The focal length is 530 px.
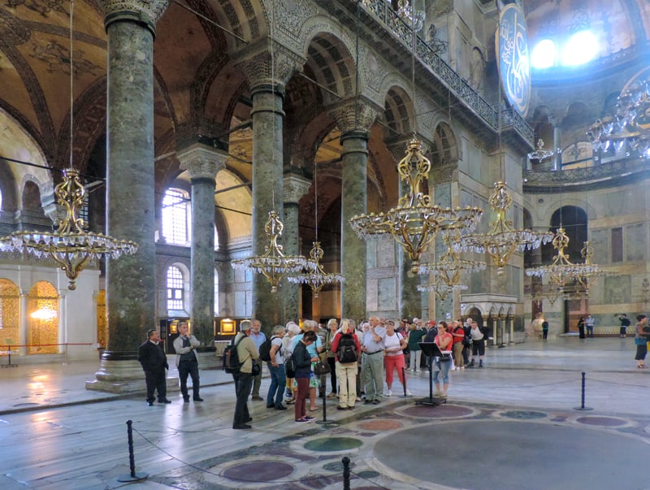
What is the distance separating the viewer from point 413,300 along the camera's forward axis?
16.7 m

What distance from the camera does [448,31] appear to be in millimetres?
19328

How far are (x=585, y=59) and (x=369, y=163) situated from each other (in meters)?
16.4

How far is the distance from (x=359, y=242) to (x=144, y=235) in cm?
621

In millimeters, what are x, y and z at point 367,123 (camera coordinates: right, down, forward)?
(1061, -3032, 13156)

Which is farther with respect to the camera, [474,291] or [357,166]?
[474,291]

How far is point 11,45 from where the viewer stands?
14.3 meters

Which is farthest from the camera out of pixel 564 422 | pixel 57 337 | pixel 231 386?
pixel 57 337

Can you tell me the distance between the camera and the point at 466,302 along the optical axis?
61.5 feet

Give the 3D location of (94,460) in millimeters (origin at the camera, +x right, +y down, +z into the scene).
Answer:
(-2062, 1928, 4734)

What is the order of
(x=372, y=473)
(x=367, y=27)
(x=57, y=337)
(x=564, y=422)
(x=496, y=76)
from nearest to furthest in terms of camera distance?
(x=372, y=473)
(x=564, y=422)
(x=367, y=27)
(x=57, y=337)
(x=496, y=76)

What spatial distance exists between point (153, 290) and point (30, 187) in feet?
41.4

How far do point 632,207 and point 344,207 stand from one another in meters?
19.6

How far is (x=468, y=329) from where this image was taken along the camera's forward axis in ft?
43.6

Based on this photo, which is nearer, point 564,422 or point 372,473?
point 372,473

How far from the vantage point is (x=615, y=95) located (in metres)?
28.0

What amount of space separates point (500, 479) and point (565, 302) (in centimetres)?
2680

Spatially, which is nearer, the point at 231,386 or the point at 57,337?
the point at 231,386

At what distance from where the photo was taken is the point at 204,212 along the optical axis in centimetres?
1361

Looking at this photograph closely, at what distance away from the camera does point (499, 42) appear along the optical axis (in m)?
18.3

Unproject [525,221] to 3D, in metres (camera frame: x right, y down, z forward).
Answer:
(11.10, -1.31, 29.30)

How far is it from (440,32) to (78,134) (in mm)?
13202

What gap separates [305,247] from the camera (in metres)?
28.4
